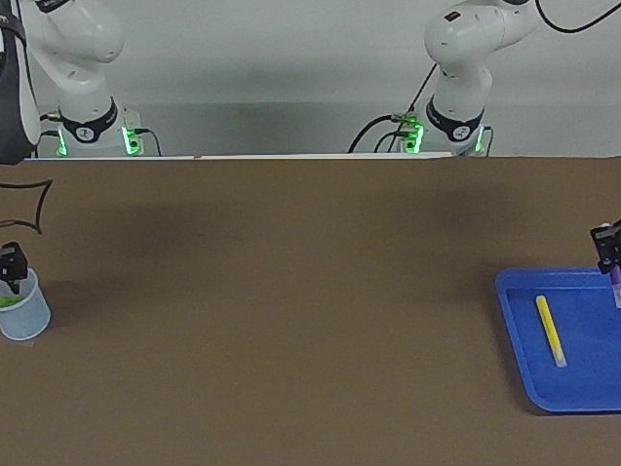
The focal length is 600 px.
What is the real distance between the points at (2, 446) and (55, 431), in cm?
7.6
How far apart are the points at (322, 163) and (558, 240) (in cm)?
48.1
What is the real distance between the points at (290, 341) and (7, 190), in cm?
64.5
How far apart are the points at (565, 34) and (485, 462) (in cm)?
142.5
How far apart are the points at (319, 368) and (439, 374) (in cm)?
19.4
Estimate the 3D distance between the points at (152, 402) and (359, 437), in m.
0.323
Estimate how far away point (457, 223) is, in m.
1.148
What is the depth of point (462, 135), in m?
1.328
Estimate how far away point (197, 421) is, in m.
0.918
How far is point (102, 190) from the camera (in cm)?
118.4
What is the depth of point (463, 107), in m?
1.266
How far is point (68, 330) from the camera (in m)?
1.001
